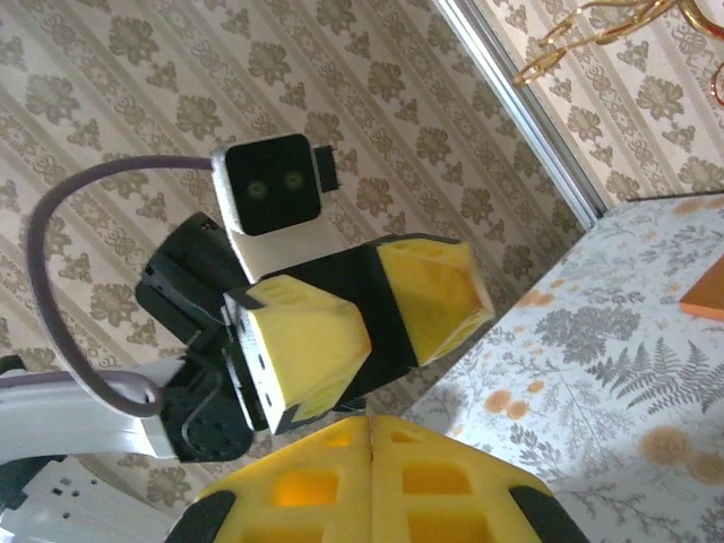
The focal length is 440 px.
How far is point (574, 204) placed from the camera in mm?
855

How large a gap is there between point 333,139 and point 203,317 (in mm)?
529

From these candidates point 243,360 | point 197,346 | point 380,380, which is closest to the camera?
point 243,360

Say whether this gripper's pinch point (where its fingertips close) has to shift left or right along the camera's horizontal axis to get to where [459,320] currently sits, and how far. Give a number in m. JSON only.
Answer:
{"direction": "right", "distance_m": 0.033}

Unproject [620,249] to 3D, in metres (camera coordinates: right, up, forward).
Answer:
(0.393, 0.033, 0.675)

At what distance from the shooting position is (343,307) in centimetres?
13.3

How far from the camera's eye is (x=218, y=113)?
68.7cm

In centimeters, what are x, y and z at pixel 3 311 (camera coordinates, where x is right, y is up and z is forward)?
(-51.8, -5.8, 62.6)

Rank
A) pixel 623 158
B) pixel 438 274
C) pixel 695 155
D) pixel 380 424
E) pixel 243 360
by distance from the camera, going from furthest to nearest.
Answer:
pixel 623 158
pixel 695 155
pixel 243 360
pixel 438 274
pixel 380 424

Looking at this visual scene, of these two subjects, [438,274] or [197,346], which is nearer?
[438,274]

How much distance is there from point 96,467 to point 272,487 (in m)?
0.77

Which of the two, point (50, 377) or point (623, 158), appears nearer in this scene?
point (50, 377)

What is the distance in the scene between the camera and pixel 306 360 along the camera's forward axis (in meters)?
0.14

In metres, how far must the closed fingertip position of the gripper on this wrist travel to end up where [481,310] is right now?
0.07

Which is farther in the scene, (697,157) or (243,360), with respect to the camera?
(697,157)

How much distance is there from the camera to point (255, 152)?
19.7cm

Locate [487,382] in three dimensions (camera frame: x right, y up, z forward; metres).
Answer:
(0.176, -0.162, 0.638)

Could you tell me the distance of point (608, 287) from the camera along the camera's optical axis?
2.046ft

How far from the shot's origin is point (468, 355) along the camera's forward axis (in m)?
0.72

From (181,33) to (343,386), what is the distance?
2.322 feet

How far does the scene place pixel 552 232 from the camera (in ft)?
2.82

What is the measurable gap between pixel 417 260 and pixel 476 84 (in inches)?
28.69

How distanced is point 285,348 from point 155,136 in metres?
0.65

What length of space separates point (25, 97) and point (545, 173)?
2.823 ft

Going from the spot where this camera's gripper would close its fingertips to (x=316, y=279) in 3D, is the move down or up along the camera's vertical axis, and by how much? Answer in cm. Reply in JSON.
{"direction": "up", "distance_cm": 3.2}

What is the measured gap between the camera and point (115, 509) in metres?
0.39

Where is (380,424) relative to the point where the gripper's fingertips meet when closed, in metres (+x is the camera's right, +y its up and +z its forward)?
(0.002, 0.006, -0.009)
